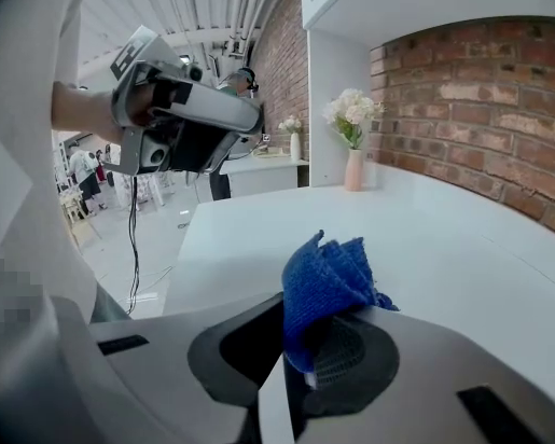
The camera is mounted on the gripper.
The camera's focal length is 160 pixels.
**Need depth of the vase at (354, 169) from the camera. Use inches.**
18.1 inches.

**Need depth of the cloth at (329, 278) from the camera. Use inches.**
3.1 inches.

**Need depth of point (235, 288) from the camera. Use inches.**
8.2 inches.

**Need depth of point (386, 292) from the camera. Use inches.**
6.6 inches.

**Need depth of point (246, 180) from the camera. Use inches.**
42.2 inches.

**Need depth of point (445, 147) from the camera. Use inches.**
11.7 inches.

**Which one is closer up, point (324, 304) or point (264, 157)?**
Point (324, 304).

